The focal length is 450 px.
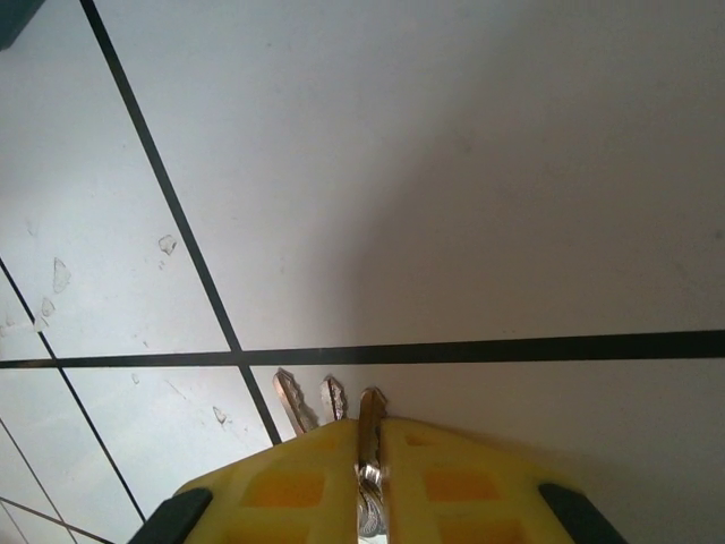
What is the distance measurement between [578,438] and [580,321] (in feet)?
0.07

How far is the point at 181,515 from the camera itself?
2.30 inches

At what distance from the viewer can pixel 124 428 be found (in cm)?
15.3

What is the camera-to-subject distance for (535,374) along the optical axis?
0.07 meters

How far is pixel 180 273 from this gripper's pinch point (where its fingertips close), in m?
0.06

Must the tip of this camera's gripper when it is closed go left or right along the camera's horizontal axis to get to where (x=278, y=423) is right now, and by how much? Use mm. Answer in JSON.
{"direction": "left", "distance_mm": 22}

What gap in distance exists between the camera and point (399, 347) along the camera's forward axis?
80 millimetres

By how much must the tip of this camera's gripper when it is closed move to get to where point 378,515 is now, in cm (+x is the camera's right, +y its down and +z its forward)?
(0.2, 1.7, 0.2)

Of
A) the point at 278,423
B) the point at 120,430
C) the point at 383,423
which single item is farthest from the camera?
the point at 120,430

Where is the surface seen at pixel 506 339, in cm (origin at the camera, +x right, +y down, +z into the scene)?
(2.2, 1.0, 6.9)

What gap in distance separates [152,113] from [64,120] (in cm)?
3.2

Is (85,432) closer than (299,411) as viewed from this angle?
No

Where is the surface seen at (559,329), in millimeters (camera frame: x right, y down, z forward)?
(28, 8, 64)

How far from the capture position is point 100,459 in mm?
177

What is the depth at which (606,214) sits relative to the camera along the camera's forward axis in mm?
56

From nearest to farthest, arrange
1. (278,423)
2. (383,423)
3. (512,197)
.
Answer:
(512,197)
(383,423)
(278,423)

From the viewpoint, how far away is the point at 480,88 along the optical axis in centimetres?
5.7

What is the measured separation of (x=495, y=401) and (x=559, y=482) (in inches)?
0.58

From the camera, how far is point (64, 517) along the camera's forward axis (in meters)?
0.24

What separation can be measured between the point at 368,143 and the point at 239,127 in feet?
0.09

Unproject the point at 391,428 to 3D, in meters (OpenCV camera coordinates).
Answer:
(0.005, 0.028, 0.083)

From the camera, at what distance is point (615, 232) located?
56 millimetres

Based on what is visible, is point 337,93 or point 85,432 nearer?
point 337,93

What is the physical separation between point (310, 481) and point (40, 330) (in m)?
0.14

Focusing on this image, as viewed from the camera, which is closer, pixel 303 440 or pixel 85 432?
pixel 303 440

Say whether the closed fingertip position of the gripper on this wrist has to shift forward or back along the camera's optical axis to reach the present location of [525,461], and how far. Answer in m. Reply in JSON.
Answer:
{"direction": "back", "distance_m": 0.022}

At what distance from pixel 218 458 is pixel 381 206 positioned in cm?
9.7
